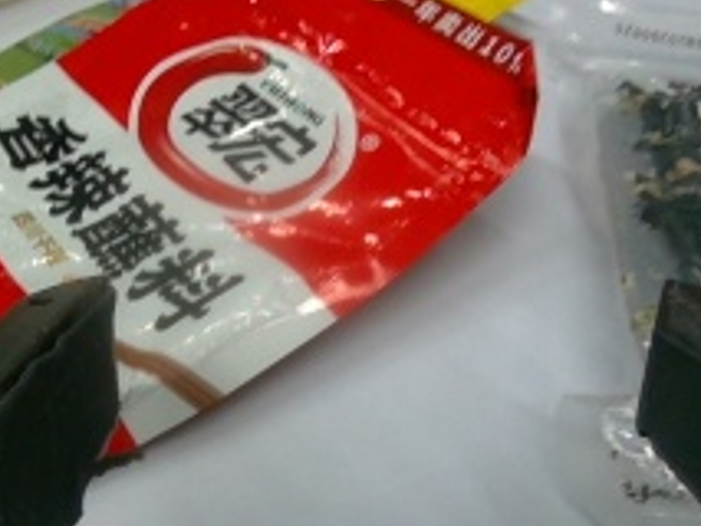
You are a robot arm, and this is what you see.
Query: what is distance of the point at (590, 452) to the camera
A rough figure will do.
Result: roughly 18 cm
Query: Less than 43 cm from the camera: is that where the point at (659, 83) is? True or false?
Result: true
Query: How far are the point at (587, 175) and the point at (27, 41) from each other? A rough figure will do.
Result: roughly 22 cm
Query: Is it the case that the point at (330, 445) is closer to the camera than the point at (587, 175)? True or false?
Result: true
